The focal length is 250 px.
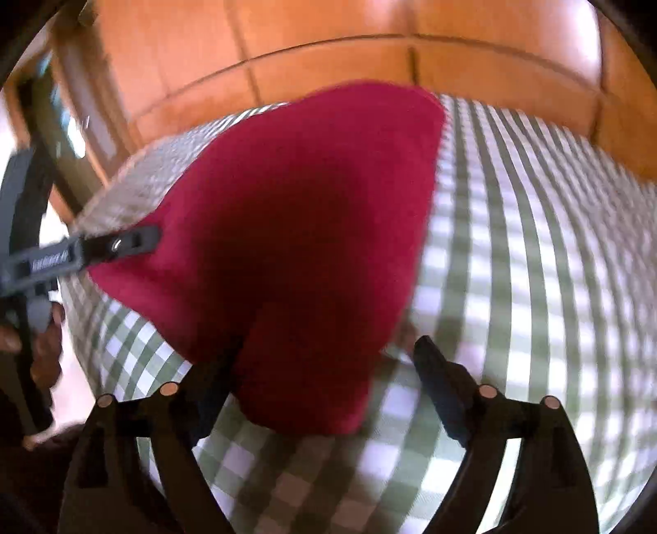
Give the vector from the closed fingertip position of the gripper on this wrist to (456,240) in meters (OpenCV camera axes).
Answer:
(0.087, -0.061, 0.030)

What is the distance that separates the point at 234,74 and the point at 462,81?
1.900 feet

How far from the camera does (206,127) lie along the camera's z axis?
0.443 meters

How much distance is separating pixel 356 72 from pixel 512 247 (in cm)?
49.9

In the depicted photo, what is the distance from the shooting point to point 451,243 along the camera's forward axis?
15.9cm

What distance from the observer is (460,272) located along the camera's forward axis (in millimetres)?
143

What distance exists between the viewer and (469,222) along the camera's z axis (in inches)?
6.61

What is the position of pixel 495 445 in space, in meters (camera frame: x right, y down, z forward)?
(0.042, 0.043, 0.043)

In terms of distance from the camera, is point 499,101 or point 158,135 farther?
point 158,135

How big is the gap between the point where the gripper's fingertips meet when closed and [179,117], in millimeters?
985

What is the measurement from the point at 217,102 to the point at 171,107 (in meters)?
0.253

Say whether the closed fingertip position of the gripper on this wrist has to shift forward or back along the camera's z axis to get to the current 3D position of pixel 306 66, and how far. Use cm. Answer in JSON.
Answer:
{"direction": "forward", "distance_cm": 30.6}

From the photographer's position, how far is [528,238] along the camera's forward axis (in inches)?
5.91

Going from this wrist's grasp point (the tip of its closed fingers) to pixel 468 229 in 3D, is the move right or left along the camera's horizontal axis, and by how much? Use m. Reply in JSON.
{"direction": "right", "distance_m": 0.101}

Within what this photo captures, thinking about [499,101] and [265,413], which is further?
[499,101]

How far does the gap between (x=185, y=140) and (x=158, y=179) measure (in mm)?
198

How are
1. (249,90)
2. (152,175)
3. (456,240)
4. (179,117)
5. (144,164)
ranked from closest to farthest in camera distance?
(456,240) → (152,175) → (144,164) → (249,90) → (179,117)

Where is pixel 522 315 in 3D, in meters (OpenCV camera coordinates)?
(0.114, 0.023, 0.116)

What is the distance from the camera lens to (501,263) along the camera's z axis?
0.141 meters

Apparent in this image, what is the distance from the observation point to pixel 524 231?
0.155m

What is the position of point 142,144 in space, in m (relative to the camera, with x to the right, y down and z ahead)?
(-0.893, -0.632, 0.838)

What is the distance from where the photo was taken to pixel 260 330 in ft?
0.345

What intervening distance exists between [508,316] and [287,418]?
0.128m

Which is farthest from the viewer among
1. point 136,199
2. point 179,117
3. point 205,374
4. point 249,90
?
point 179,117

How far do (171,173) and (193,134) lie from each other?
0.220 m

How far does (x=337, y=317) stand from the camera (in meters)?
0.105
